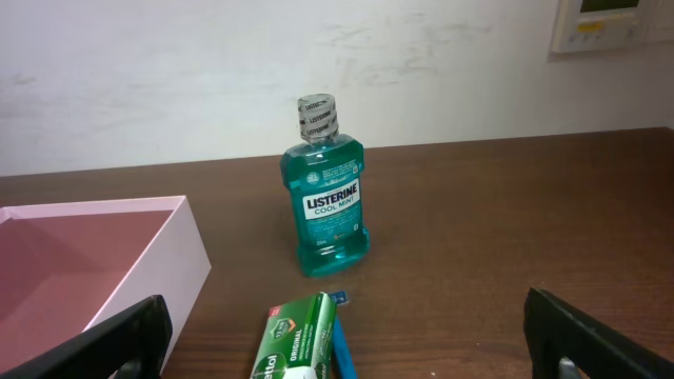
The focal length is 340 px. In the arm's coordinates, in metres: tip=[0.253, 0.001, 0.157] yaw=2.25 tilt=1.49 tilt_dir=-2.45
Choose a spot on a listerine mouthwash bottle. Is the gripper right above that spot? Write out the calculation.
Listerine mouthwash bottle: at (321, 163)
Going straight down, the gripper lands: below the picture
Error right in the picture ≈ -0.016 m
Error up in the picture ≈ 0.197 m
Picture right, in the arm's axes = (cos(yaw), sin(yaw)) = (cos(2.25), sin(2.25)) = (-0.628, 0.778)
Picture up, in the arm's axes = (-sin(yaw), cos(yaw)) = (-0.778, -0.628)
Move = error right * picture right + error up * picture up = -0.016 * (-0.628, 0.778) + 0.197 * (-0.778, -0.628) = (-0.143, -0.136) m
Target = tip + move = (0.253, 0.001) + (-0.143, -0.136) = (0.110, -0.135) m
Length of the move = sqrt((-0.143)^2 + (-0.136)^2) = 0.197 m
Lined up (within 0.02 m)? 0.197 >= 0.02, so no
